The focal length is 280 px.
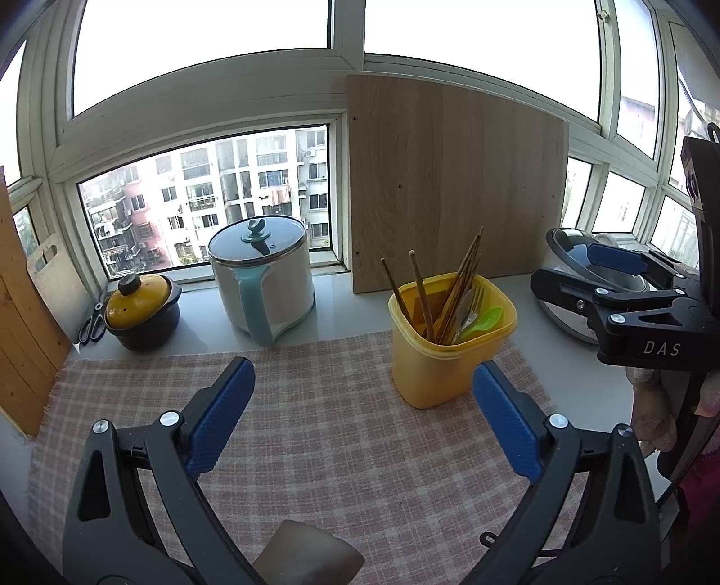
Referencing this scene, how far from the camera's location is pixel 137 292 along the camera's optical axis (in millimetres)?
373

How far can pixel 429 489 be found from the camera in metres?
0.25

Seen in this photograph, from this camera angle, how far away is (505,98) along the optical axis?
0.42 metres

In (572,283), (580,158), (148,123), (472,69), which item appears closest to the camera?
(572,283)

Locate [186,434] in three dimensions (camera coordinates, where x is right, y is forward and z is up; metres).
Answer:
(-0.053, 0.063, -0.046)

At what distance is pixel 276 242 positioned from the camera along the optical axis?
406mm

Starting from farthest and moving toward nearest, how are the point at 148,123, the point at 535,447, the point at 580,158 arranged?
the point at 580,158
the point at 148,123
the point at 535,447

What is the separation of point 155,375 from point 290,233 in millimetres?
340

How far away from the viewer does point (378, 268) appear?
21.24 inches

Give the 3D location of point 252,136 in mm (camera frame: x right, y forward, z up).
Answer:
(-216, 465, 293)

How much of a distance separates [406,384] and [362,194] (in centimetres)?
31.9

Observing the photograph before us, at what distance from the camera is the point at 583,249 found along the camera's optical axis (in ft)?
1.51

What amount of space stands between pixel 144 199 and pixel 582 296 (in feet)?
2.38

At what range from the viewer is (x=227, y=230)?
45.0cm

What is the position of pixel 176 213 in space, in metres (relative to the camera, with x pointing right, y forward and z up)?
(-0.415, 0.509, 0.159)

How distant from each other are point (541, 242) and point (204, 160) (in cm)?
80.9

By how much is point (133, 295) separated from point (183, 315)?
0.13 m

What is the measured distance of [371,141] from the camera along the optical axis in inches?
16.91

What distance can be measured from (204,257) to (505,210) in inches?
27.48

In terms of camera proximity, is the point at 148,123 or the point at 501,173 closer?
the point at 148,123

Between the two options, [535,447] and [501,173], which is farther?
[501,173]

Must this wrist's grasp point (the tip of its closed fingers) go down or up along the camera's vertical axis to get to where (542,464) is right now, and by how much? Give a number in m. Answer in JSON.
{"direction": "down", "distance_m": 0.019}

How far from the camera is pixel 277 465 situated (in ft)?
0.89

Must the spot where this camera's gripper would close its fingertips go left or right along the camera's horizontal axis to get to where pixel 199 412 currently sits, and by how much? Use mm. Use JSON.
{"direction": "left", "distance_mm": 53}

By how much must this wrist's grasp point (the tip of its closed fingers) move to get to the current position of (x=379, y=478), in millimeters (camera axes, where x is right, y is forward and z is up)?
(22, 134, -190)

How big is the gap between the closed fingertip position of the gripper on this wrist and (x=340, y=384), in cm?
26.9
